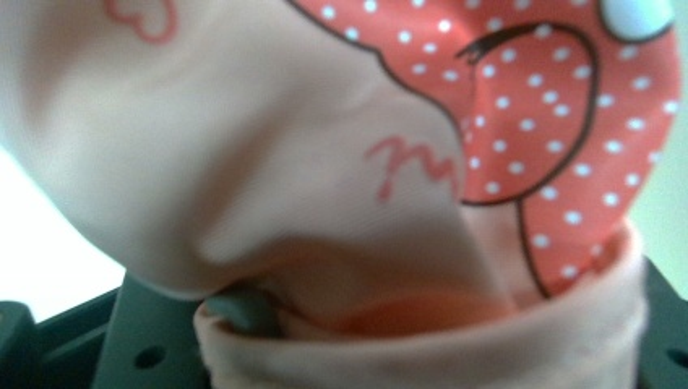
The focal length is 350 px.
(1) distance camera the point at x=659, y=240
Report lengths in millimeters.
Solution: 175mm
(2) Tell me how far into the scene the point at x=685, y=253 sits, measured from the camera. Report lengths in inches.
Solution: 6.9in
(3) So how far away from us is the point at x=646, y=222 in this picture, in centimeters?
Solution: 17.5cm
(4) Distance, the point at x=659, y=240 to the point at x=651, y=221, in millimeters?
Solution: 10mm
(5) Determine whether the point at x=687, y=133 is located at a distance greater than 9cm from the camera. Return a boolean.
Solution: True
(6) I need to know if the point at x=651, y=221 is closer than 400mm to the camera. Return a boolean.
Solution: True
